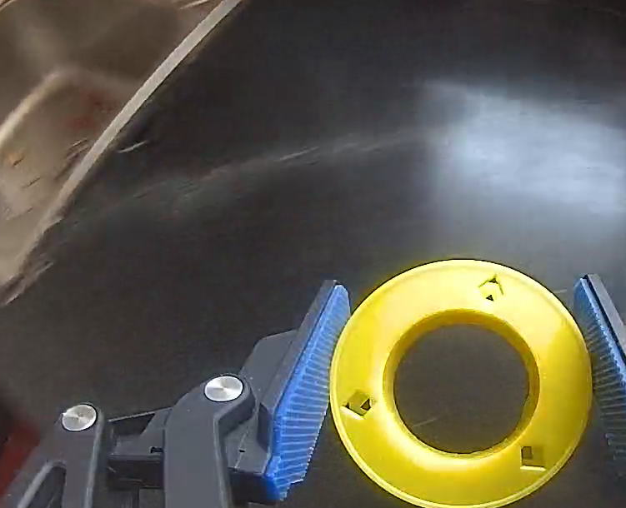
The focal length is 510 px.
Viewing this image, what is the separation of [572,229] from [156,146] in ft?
1.012

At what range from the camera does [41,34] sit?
66.5cm

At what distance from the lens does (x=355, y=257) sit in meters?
0.308

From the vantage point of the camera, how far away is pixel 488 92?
34.8 centimetres

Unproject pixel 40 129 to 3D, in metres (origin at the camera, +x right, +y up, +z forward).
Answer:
(-0.439, 0.165, 0.710)

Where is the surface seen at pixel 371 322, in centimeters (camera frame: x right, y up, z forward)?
(1.3, -1.5, 11.4)

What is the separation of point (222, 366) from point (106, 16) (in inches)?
19.83

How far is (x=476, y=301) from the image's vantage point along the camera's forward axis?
113 mm

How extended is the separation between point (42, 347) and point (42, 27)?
55.9cm

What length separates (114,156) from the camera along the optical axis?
1.291ft

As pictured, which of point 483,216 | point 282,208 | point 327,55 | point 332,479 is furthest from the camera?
point 327,55

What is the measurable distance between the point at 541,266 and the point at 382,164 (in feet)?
0.409

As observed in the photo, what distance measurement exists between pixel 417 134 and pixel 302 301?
14.1cm

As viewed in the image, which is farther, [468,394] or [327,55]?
[327,55]

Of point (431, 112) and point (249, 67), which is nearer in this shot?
point (431, 112)

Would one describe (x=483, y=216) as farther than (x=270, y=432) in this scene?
Yes

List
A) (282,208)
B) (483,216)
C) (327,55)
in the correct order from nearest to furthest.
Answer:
(483,216)
(282,208)
(327,55)

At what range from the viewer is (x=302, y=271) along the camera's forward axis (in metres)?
0.312

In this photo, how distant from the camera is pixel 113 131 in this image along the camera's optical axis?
1.307ft

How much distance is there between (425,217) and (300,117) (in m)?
0.127

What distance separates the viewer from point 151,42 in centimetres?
56.4

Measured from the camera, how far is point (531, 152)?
1.034 ft

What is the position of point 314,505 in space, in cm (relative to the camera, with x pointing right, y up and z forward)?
(-0.7, -13.1, 24.7)
